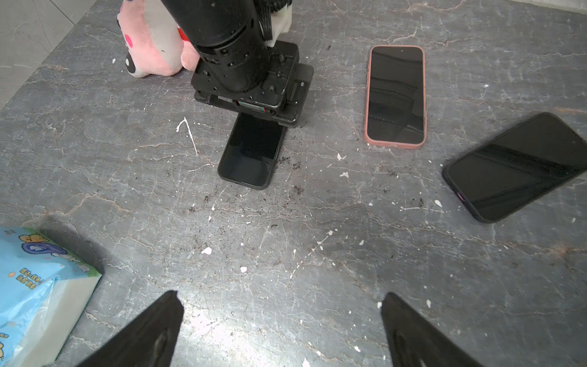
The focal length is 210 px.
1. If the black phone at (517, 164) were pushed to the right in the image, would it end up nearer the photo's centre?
no
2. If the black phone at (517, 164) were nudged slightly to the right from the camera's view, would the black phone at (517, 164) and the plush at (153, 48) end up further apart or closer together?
further apart
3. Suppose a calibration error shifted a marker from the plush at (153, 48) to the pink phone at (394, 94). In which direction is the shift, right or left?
right
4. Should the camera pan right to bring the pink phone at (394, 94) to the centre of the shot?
yes
